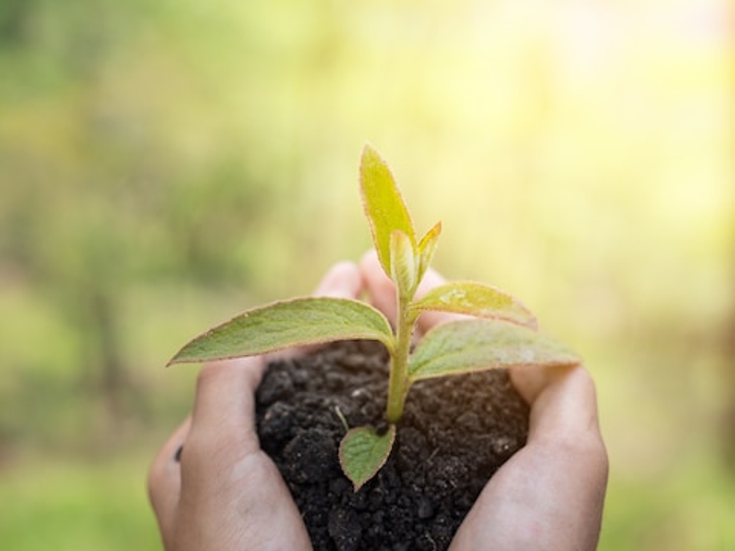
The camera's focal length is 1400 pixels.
The distance from the camera to the green leaf seen at (288, 328) is 43.7 centimeters.
The photo places the plant stem seen at (400, 361) at a depth of 45.9 centimeters.
Along the camera's viewing axis, the surface at (348, 377) is 51.0 centimeters out.
